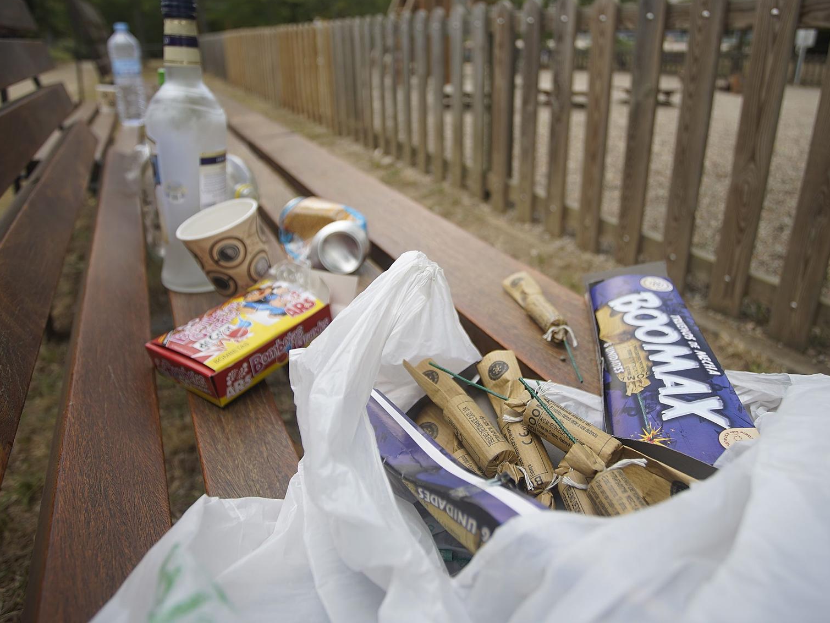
### What would you say the width of the crushed aluminum can at (324,234) is? A rough figure will do.
Around 0.06 metres, I'd say.

### How far is the crushed aluminum can at (324,234) located from the paper coffee cup at (229,244)? A rough figure will do.
I'd say 0.09 metres.

### Any idea how far the red and yellow firecracker box at (239,340) is from the firework box at (661,373)? A rough figure will do.
Close to 0.25 metres.

### Compare the depth of the crushed aluminum can at (324,234) and the paper coffee cup at (229,244); which is closer to the camera?
Closer: the paper coffee cup

